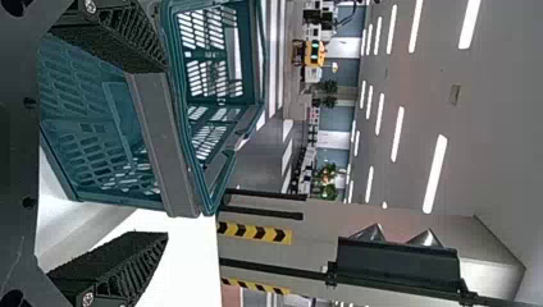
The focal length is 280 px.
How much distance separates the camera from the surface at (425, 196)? 421.5 centimetres
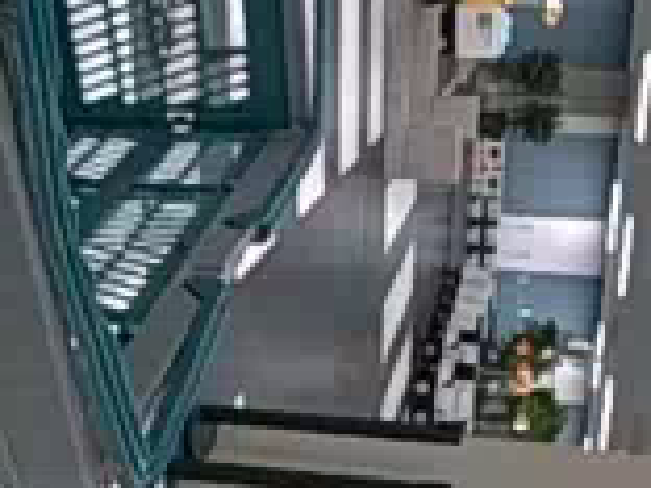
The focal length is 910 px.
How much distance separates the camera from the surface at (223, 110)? 51.7 centimetres
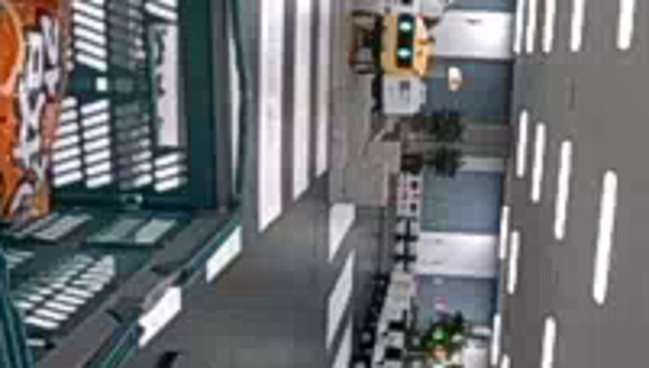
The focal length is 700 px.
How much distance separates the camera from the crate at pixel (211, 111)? 51.1 centimetres
